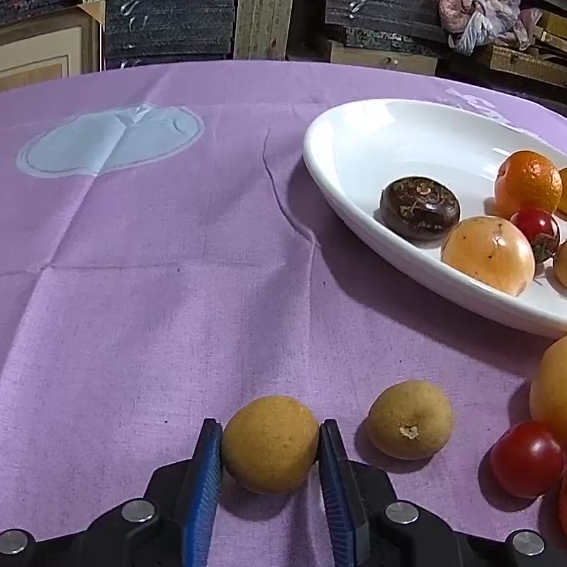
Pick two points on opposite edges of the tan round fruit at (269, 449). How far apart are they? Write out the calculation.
Real size ≈ 2.8 cm
Opposite edges: (268, 494), (271, 395)
Size in pixels = √((271 − 268)² + (494 − 395)²) = 99 px
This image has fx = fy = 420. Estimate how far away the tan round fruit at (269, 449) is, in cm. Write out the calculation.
Depth = focal length × real size / size in pixels = 420 × 2.8 / 99 = 11.9 cm
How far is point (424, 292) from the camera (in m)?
0.198
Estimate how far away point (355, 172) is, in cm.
25.3
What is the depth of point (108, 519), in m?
0.072
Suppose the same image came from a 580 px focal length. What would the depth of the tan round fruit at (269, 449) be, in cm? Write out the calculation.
Depth = focal length × real size / size in pixels = 580 × 2.8 / 99 = 16.4 cm
